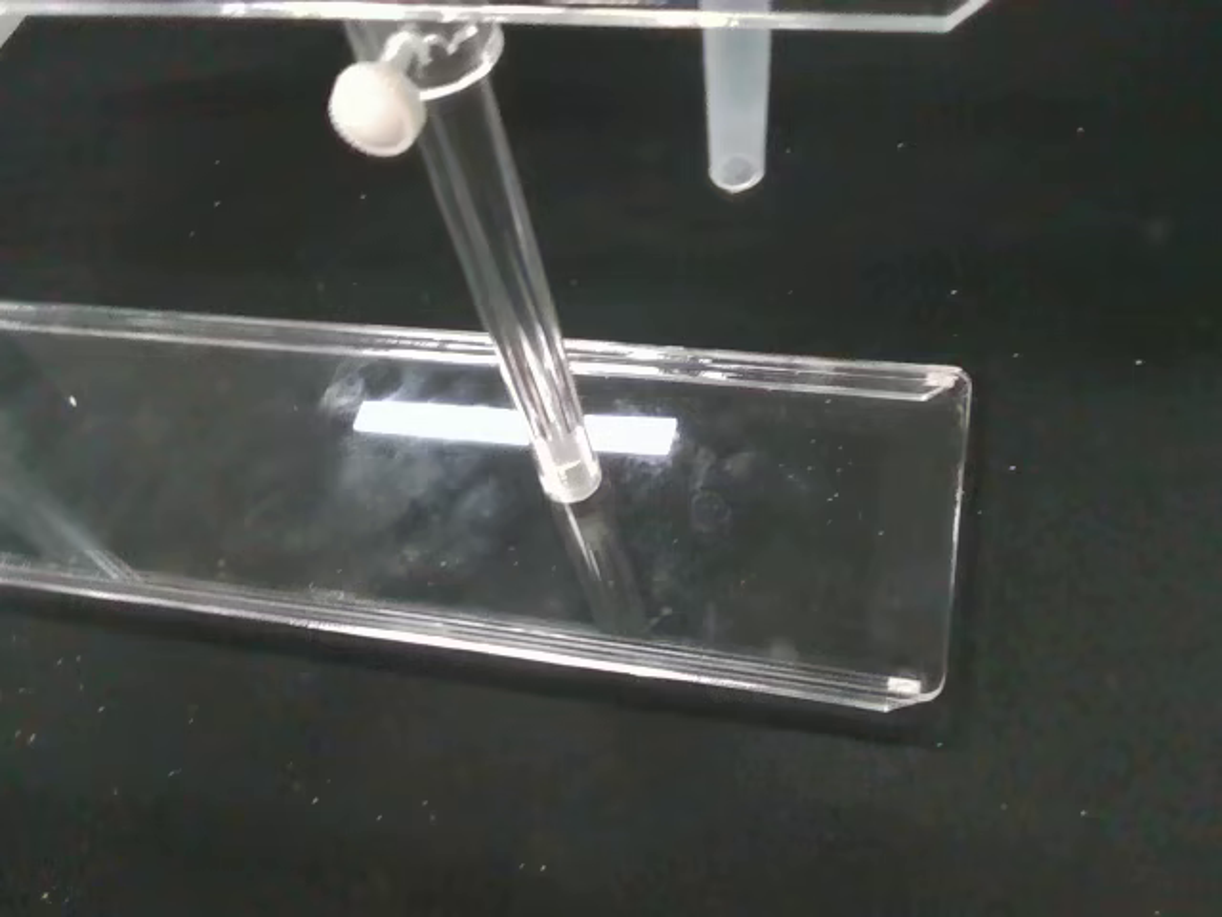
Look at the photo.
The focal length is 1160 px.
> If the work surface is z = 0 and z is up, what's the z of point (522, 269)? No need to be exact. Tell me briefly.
Its height is 0.09m.
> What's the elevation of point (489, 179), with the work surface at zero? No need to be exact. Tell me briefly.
Its height is 0.11m.
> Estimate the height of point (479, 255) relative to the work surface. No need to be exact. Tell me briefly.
It's 0.10m up.
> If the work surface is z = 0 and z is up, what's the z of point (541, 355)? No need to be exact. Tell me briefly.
Its height is 0.06m.
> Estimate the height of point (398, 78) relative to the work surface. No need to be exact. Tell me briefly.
It's 0.15m up.
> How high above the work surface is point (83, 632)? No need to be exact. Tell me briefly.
It's 0.00m up.
